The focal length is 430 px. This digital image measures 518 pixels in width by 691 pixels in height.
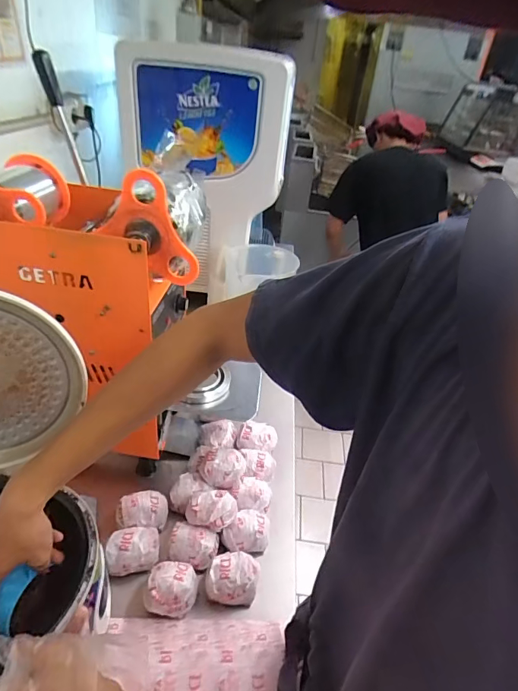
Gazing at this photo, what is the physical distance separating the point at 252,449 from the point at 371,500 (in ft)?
1.716

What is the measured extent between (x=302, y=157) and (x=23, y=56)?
4.726ft

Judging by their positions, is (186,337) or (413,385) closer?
(413,385)

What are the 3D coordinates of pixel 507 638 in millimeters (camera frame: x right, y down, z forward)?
(128, 151, 219)

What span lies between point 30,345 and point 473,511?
50.4 cm

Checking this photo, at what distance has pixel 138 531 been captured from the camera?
26.94 inches

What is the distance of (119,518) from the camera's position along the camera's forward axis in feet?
2.381

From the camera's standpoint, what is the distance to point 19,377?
53.9 centimetres

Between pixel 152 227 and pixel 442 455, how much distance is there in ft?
1.575

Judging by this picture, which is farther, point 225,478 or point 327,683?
point 225,478

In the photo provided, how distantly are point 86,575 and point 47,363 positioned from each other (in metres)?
0.258

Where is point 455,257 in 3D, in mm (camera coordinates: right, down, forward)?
(124, -56, 270)

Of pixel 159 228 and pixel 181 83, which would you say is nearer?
pixel 159 228

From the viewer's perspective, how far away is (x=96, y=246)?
0.576 meters

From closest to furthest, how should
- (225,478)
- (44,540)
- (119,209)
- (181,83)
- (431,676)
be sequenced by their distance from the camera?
(431,676) → (44,540) → (119,209) → (225,478) → (181,83)

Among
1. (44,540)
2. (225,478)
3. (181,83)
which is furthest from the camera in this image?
(181,83)

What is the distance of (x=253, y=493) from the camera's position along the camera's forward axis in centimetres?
76.8

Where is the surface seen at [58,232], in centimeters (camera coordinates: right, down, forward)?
(-26.8, -15.1, 57.0)

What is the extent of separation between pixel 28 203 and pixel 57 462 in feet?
1.272

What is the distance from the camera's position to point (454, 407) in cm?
26.1

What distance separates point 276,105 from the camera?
3.512 ft

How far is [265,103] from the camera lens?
1.048m

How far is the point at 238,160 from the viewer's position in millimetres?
1123
